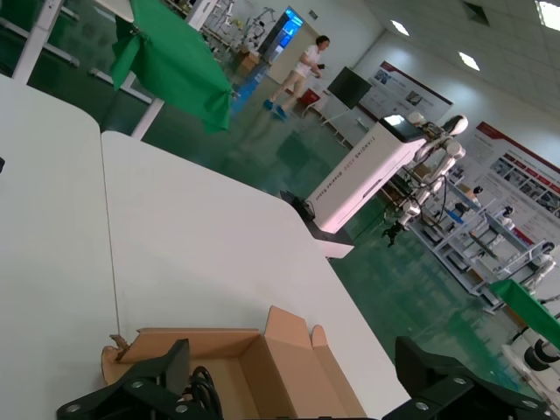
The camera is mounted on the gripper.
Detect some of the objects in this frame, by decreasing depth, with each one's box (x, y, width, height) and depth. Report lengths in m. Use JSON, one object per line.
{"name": "red stool", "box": [298, 88, 22, 19], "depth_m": 5.902}
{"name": "wall poster board", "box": [360, 61, 92, 61], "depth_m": 5.837}
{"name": "open cardboard box", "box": [233, 46, 28, 29], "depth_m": 5.762}
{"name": "black monitor", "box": [328, 67, 44, 42], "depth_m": 5.464}
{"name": "wall poster board", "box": [451, 122, 109, 123], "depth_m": 4.579}
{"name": "green cloth", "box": [489, 280, 71, 69], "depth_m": 3.441}
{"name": "white robot base cabinet", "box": [304, 112, 164, 134], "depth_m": 2.048}
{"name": "green cloth", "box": [111, 0, 121, 131], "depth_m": 1.500}
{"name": "open cardboard box", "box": [102, 307, 264, 113], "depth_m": 0.427}
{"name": "black coiled cable", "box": [183, 366, 40, 53], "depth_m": 0.365}

